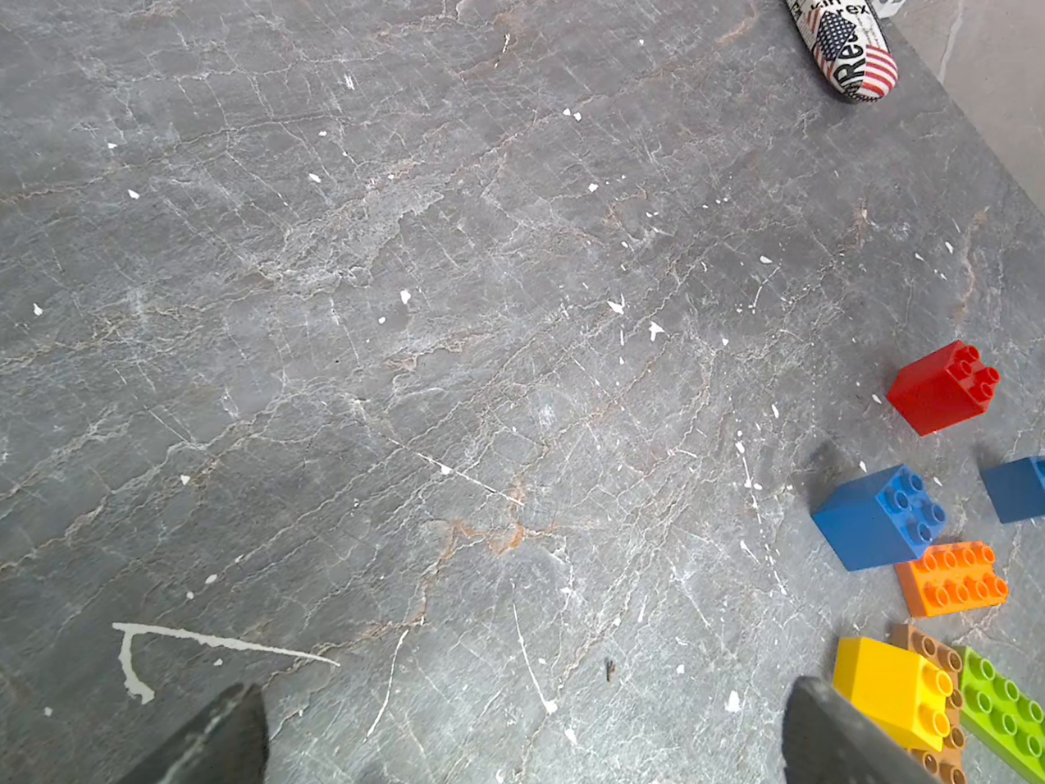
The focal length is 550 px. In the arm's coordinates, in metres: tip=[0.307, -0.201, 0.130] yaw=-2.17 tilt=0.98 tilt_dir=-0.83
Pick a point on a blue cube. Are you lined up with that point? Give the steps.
Blue cube: at (878, 520)
Spot straight below the gripper: (417, 715)
Offset right in the image ≈ 0.201 m
Offset up in the image ≈ 0.073 m
Image right, in the arm's axes = (cos(yaw), sin(yaw)) = (cos(-2.17), sin(-2.17)) = (-0.564, -0.826)
Image up, in the arm's axes = (-sin(yaw), cos(yaw)) = (0.826, -0.564)
Move = offset right × image right + offset up × image up = 0.201 × (-0.564, -0.826) + 0.073 × (0.826, -0.564) = (-0.053, -0.207) m
Target = tip + move = (0.307, -0.201) + (-0.053, -0.207) = (0.254, -0.408) m
Distance to move = √((-0.053)² + (-0.207)²) = 0.214 m
Lined up (within 0.02 m)? 0.214 ≥ 0.02, so no
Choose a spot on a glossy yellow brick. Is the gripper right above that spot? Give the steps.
Glossy yellow brick: at (889, 681)
Spot straight below the gripper: (417, 715)
Offset right in the image ≈ 0.198 m
Offset up in the image ≈ 0.011 m
Image right, in the arm's axes = (cos(yaw), sin(yaw)) = (cos(-2.17), sin(-2.17)) = (-0.564, -0.826)
Image up, in the arm's axes = (-sin(yaw), cos(yaw)) = (0.826, -0.564)
Move = offset right × image right + offset up × image up = 0.198 × (-0.564, -0.826) + 0.011 × (0.826, -0.564) = (-0.103, -0.170) m
Target = tip + move = (0.307, -0.201) + (-0.103, -0.170) = (0.204, -0.371) m
Distance to move = √((-0.103)² + (-0.170)²) = 0.199 m
Lined up (within 0.02 m)? 0.199 ≥ 0.02, so no
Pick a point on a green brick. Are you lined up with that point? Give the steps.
Green brick: at (1010, 722)
Spot straight below the gripper: (417, 715)
Offset right in the image ≈ 0.288 m
Offset up in the image ≈ -0.005 m
Image right, in the arm's axes = (cos(yaw), sin(yaw)) = (cos(-2.17), sin(-2.17)) = (-0.564, -0.826)
Image up, in the arm's axes = (-sin(yaw), cos(yaw)) = (0.826, -0.564)
Move = offset right × image right + offset up × image up = 0.288 × (-0.564, -0.826) + (-0.005) × (0.826, -0.564) = (-0.167, -0.235) m
Target = tip + move = (0.307, -0.201) + (-0.167, -0.235) = (0.140, -0.436) m
Distance to move = √((-0.167)² + (-0.235)²) = 0.288 m
Lined up (within 0.02 m)? 0.288 ≥ 0.02, so no
